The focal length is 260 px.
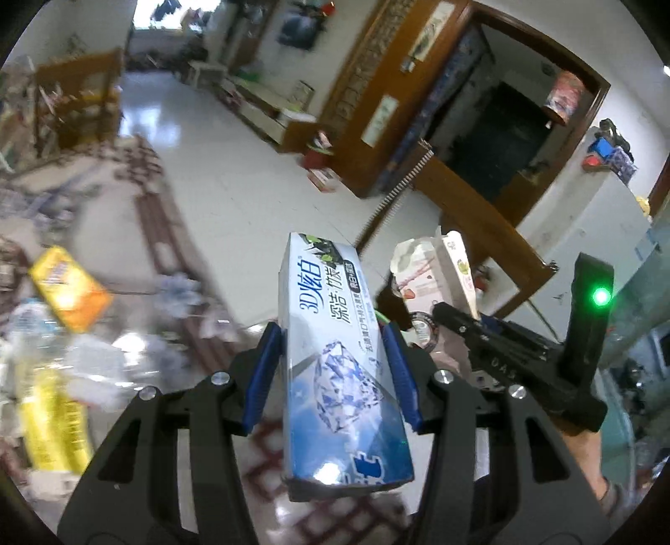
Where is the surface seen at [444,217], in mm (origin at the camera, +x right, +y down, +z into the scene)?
(247, -101, 528)

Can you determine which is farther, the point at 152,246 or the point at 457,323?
the point at 152,246

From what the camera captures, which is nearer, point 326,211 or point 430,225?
point 326,211

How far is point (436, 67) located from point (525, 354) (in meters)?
2.302

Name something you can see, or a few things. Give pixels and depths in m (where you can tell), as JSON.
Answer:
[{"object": "yellow-orange box", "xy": [69, 289]}, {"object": "yellow packet", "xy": [50, 424]}, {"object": "patterned table", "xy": [151, 234], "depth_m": 0.307}]

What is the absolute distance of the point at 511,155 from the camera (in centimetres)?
283.8

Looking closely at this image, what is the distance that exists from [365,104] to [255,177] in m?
1.156

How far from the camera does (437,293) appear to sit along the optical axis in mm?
217

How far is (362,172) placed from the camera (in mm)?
2242

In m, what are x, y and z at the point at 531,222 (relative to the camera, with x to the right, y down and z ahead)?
(1.405, -0.286, 1.412)

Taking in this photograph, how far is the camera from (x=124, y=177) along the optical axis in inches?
13.68

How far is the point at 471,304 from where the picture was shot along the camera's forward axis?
19.7 cm

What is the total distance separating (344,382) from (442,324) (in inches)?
5.55

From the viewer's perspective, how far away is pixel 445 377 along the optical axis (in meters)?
0.074

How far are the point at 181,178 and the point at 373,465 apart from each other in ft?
6.350

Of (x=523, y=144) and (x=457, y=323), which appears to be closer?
(x=457, y=323)

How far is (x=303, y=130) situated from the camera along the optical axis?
91.50 inches

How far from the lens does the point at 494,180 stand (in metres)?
3.135
